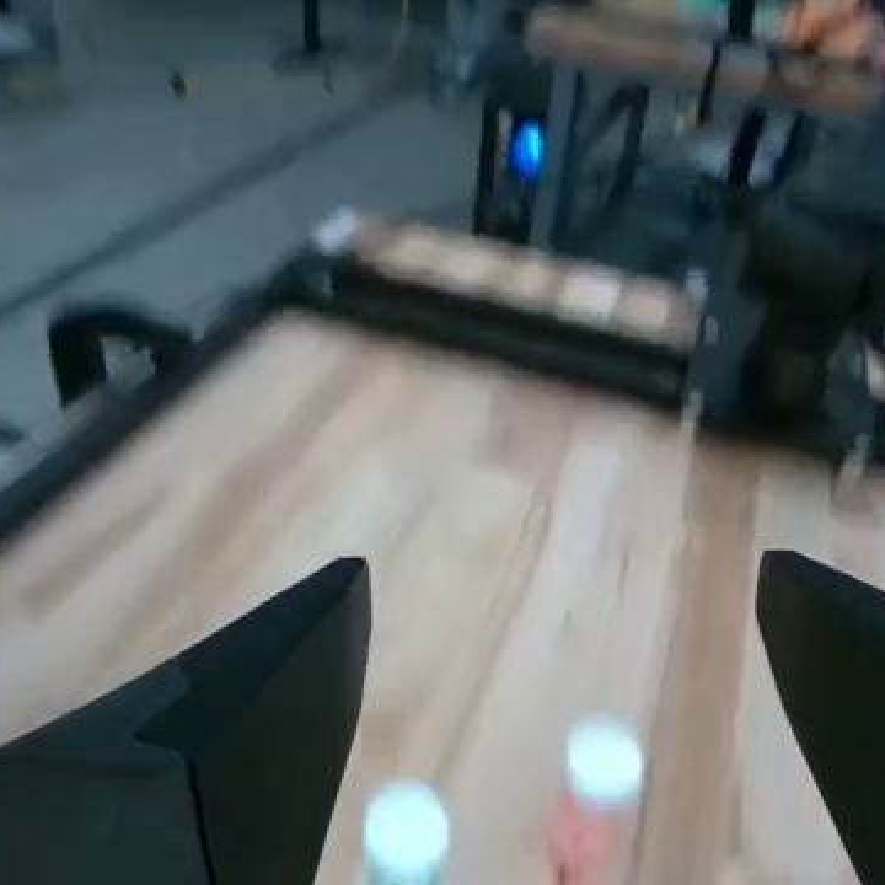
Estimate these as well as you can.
Operator: What lateral offset separates the white cap at pixel 406,819 from the gripper's fingertips? [m] Positive means right.
Robot: -0.035
Operator: How far ahead, along the approach direction, is the white cap at pixel 406,819 from the gripper fingers? [m]
Robot: 0.094
Operator: vertical distance from gripper axis to the white cap at pixel 406,819 (end-effector frame)? [m] Use signs: + is down.
Robot: 0.135
